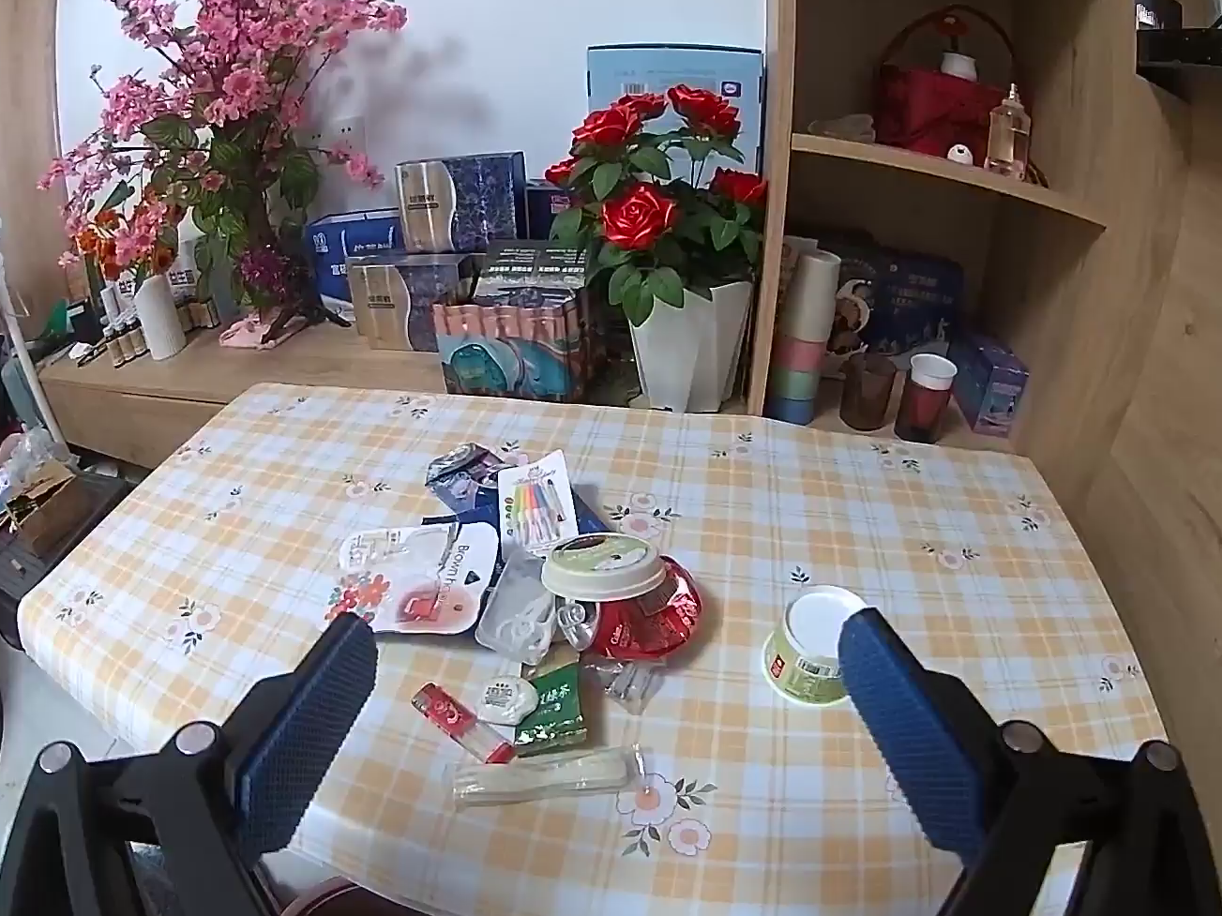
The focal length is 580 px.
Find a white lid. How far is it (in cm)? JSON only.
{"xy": [595, 565], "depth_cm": 39.0}
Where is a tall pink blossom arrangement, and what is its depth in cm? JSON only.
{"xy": [199, 133], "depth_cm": 81.6}
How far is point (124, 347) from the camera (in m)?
1.041
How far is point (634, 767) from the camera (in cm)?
35.1
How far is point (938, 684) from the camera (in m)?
0.079
